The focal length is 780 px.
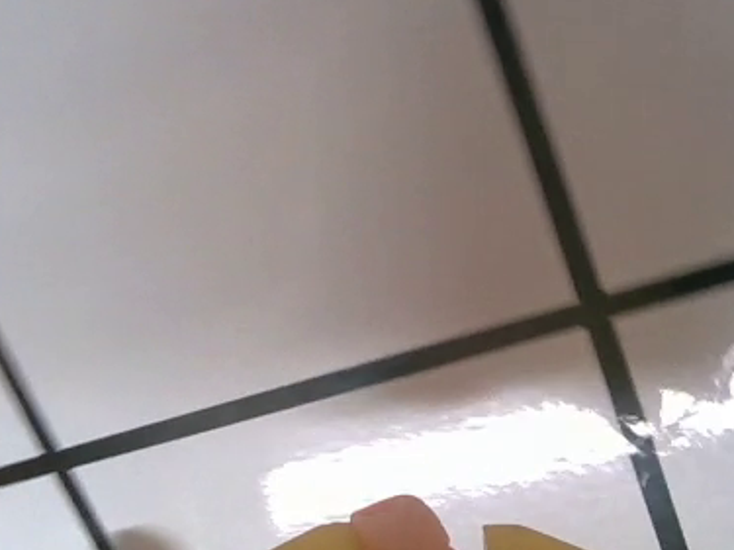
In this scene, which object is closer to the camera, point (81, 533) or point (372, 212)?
point (372, 212)

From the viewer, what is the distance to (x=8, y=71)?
0.399ft

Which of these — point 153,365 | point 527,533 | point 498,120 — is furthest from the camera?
point 153,365

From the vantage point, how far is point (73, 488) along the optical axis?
14.5 centimetres

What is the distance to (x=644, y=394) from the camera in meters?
0.112

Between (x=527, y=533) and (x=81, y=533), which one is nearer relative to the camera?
(x=527, y=533)

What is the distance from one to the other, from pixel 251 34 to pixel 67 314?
58 millimetres

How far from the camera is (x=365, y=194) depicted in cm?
11.4

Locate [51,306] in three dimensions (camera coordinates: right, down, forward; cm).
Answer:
(-5.3, 0.5, 13.3)

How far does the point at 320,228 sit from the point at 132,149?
0.032 metres

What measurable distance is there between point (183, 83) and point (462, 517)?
81 millimetres

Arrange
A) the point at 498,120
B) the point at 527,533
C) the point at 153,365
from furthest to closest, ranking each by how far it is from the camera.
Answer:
the point at 153,365 → the point at 498,120 → the point at 527,533

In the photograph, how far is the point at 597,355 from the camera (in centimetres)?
11.2

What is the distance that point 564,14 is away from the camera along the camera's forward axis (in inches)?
3.91

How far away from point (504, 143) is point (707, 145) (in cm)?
2.7

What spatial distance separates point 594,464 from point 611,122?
5.2 centimetres

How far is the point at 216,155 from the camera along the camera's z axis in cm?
11.8

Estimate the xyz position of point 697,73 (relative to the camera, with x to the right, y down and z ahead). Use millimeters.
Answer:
(43, -26, 97)

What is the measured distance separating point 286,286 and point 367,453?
0.100 feet

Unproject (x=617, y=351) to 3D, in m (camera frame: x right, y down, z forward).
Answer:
(0.037, 0.011, 0.111)

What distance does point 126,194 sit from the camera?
4.85 inches

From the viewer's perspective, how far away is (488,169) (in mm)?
108

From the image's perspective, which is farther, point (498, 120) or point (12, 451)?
point (12, 451)
